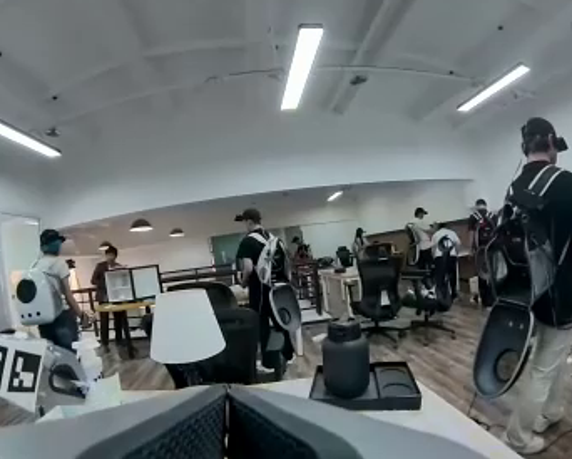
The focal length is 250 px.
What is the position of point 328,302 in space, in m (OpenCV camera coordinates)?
(0.803, 1.303, 4.540)

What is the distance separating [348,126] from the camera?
4.17 meters

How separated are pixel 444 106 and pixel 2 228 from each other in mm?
7255

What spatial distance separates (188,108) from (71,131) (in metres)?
1.93

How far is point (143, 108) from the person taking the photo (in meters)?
3.33

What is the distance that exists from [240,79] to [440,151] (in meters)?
3.58

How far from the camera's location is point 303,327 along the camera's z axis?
147.10 inches

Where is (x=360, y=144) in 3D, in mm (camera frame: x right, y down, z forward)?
(1223, -1373, 4149)

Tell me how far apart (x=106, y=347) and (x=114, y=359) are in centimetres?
68.4

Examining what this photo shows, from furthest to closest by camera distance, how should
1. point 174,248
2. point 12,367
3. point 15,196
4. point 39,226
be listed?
point 174,248 > point 39,226 > point 15,196 > point 12,367

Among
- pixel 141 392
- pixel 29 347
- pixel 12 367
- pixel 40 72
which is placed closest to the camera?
pixel 12 367

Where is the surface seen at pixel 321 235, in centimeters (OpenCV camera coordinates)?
(75.9, 11.6, 542.8)

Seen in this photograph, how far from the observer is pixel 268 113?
401.5 centimetres

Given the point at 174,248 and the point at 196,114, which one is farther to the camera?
the point at 174,248

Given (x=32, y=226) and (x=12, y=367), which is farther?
(x=32, y=226)

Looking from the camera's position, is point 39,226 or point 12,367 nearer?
point 12,367

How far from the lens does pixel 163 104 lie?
3.41 metres

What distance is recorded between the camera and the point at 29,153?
2.78m

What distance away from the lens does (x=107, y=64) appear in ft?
7.82

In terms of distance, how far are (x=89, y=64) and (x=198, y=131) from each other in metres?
1.86

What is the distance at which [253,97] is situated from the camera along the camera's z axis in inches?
147.90

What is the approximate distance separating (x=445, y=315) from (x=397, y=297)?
1389 millimetres

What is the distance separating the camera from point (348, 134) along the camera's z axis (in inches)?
163.28
